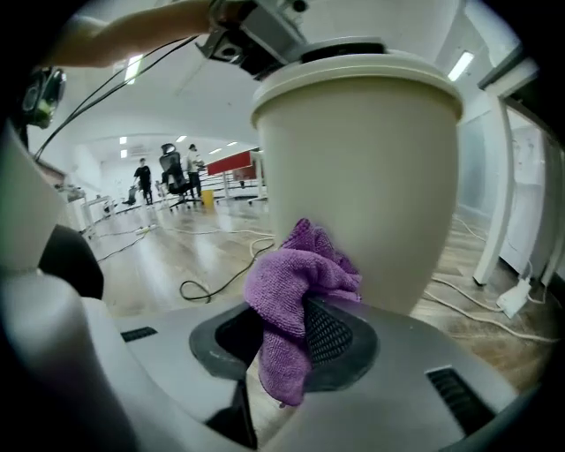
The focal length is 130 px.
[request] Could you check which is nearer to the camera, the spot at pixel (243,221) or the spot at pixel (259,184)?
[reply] spot at pixel (243,221)
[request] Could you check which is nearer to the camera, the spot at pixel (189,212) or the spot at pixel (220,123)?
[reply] spot at pixel (189,212)
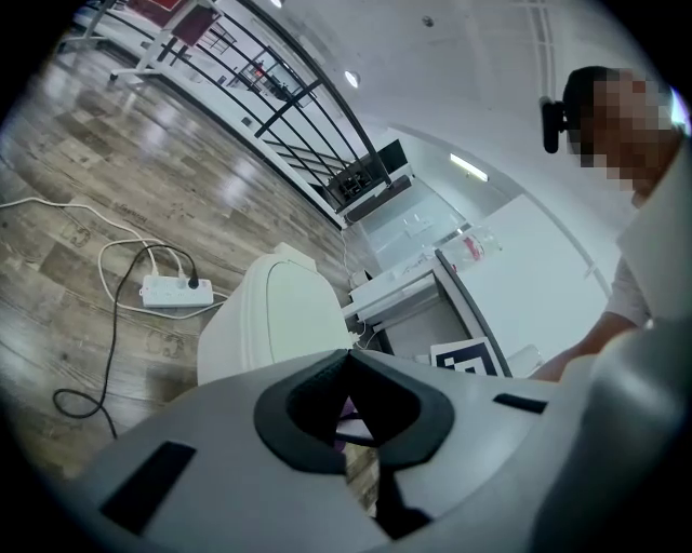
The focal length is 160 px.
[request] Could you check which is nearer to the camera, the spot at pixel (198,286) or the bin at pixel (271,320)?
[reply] bin at pixel (271,320)
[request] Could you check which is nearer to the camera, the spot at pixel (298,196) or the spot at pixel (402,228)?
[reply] spot at pixel (298,196)
